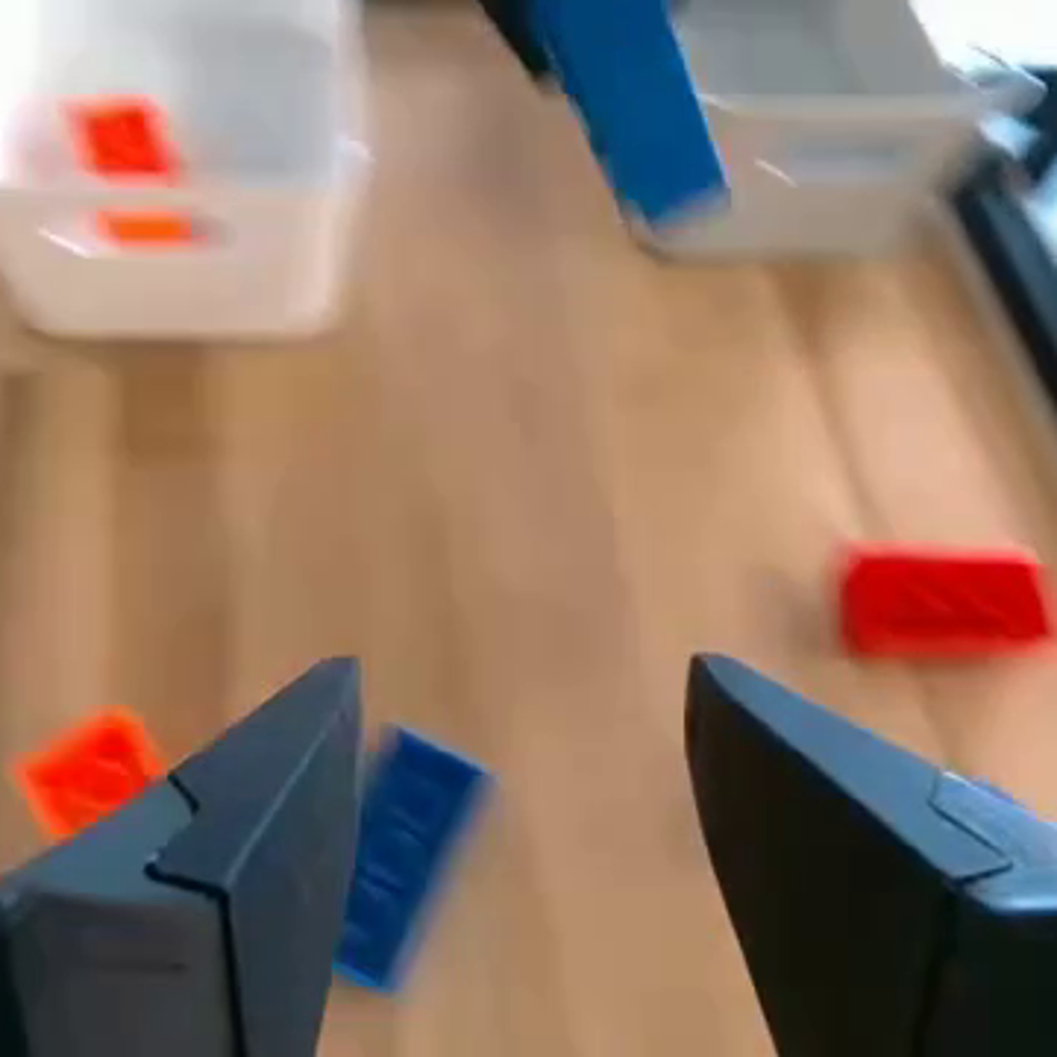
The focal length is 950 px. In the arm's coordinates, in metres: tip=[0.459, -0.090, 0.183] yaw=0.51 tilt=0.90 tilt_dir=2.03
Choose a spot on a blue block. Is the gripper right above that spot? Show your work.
Blue block: at (430, 782)
Going straight down, the gripper lands at: (434, 933)
Offset right in the picture ~ -0.004 m
Offset up in the picture ~ 0.036 m
Picture right, in the arm's axes = (cos(yaw), sin(yaw)) = (cos(0.51), sin(0.51)) = (0.873, 0.488)
Picture up, in the arm's axes = (-sin(yaw), cos(yaw)) = (-0.488, 0.873)
Move = offset right * picture right + offset up * picture up = -0.004 * (0.873, 0.488) + 0.036 * (-0.488, 0.873) = (-0.021, 0.029) m
Target = tip + move = (0.459, -0.090) + (-0.021, 0.029) = (0.438, -0.061) m
Distance to move = sqrt((-0.021)**2 + 0.029**2) = 0.036 m
Lined up (within 0.02 m)? 0.036 >= 0.02, so no
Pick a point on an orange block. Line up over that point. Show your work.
Orange block: at (95, 767)
Going straight down, the gripper lands at: (434, 933)
Offset right in the picture ~ -0.096 m
Offset up in the picture ~ 0.038 m
Picture right, in the arm's axes = (cos(yaw), sin(yaw)) = (cos(0.51), sin(0.51)) = (0.873, 0.488)
Picture up, in the arm's axes = (-sin(yaw), cos(yaw)) = (-0.488, 0.873)
Move = offset right * picture right + offset up * picture up = -0.096 * (0.873, 0.488) + 0.038 * (-0.488, 0.873) = (-0.102, -0.014) m
Target = tip + move = (0.459, -0.090) + (-0.102, -0.014) = (0.357, -0.104) m
Distance to move = sqrt((-0.102)**2 + (-0.014)**2) = 0.103 m
Lined up before the move (within 0.02 m)? 0.103 >= 0.02, so no
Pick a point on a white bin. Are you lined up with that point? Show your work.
White bin: at (245, 71)
Going straight down, the gripper lands at: (434, 933)
Offset right in the picture ~ -0.093 m
Offset up in the picture ~ 0.366 m
Picture right, in the arm's axes = (cos(yaw), sin(yaw)) = (cos(0.51), sin(0.51)) = (0.873, 0.488)
Picture up, in the arm's axes = (-sin(yaw), cos(yaw)) = (-0.488, 0.873)
Move = offset right * picture right + offset up * picture up = -0.093 * (0.873, 0.488) + 0.366 * (-0.488, 0.873) = (-0.260, 0.274) m
Target = tip + move = (0.459, -0.090) + (-0.260, 0.274) = (0.199, 0.184) m
Distance to move = sqrt((-0.260)**2 + 0.274**2) = 0.378 m
Lined up (within 0.02 m)? 0.378 >= 0.02, so no
